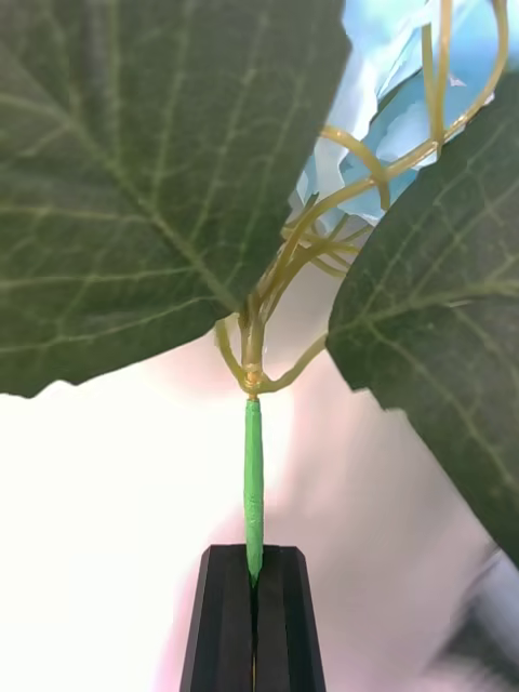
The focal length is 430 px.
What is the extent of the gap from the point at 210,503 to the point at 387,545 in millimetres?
58

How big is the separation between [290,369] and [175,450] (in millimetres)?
41

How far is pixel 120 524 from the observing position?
122 millimetres

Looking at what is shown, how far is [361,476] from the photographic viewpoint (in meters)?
0.132

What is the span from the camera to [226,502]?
12.6cm

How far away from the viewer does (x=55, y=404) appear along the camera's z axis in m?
0.120

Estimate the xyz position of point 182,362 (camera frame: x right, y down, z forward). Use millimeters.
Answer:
(-22, 5, 125)

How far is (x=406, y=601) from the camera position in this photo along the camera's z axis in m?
0.134

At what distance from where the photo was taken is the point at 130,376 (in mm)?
123

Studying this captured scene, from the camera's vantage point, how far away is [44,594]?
0.388ft

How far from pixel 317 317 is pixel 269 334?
0.051 ft

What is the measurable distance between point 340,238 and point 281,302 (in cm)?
2.6

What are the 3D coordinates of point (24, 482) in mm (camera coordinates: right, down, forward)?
(-65, 38, 118)

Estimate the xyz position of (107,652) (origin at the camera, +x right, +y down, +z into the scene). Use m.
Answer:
(-0.043, 0.088, 0.121)

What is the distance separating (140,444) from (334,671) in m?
0.093

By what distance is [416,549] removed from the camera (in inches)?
5.29

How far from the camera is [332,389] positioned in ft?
0.431
